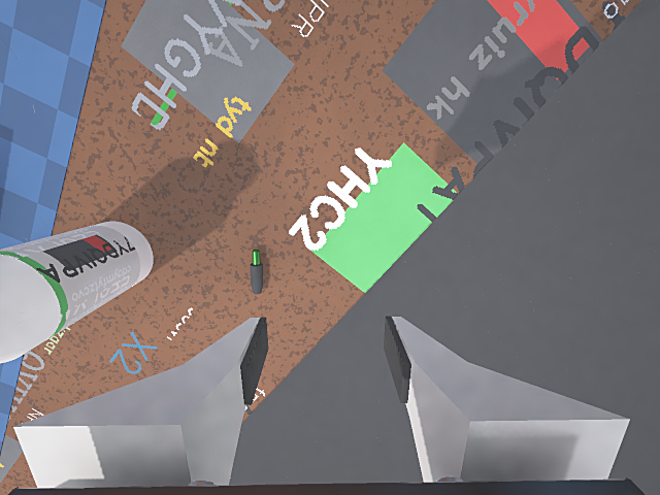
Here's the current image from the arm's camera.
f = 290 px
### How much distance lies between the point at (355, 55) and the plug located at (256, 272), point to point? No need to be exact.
154 mm

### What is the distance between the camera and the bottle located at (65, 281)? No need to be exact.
144 mm

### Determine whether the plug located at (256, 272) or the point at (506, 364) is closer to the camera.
The plug located at (256, 272)

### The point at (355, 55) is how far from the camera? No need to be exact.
177 mm

